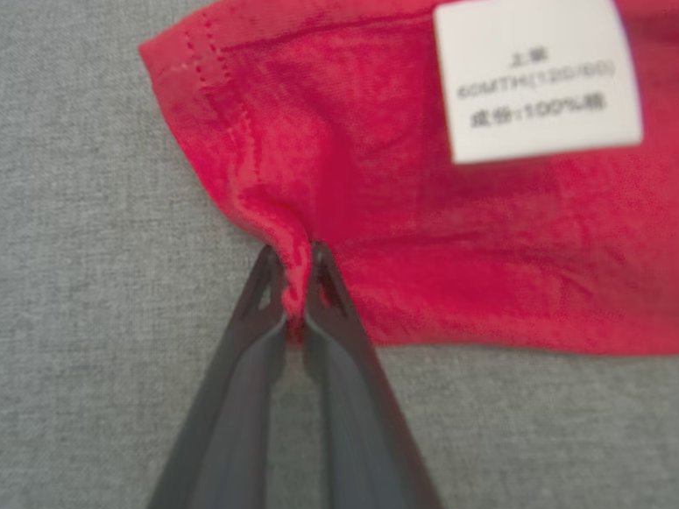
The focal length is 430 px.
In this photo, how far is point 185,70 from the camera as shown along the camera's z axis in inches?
3.37

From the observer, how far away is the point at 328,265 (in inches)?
3.46

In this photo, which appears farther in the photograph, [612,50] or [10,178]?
[10,178]

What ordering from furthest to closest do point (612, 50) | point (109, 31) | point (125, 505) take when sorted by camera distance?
point (109, 31)
point (125, 505)
point (612, 50)

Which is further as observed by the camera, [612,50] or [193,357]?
[193,357]

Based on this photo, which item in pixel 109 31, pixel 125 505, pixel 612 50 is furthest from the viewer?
pixel 109 31

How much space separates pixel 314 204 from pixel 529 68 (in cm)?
4.6

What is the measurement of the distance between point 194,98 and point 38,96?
0.184 ft

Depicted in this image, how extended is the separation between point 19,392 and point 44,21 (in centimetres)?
10.7

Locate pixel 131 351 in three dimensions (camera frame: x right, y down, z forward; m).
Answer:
(-0.047, 0.022, 0.092)

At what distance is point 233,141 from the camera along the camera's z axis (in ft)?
0.305

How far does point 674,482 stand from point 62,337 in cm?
13.2

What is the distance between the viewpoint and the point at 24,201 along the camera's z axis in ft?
0.324

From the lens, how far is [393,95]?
8.8 cm

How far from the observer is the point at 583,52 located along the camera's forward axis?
0.223 ft

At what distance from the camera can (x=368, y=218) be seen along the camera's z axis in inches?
3.80

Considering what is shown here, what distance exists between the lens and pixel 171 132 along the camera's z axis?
103 millimetres

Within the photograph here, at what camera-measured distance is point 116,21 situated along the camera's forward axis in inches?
4.39

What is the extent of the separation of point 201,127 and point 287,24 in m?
0.029

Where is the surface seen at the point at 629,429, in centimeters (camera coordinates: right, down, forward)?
(5.7, 3.5, 9.3)

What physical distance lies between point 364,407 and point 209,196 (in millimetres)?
61

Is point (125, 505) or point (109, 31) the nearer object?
point (125, 505)

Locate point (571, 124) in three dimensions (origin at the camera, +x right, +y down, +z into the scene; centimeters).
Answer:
(3.4, -1.9, 6.7)
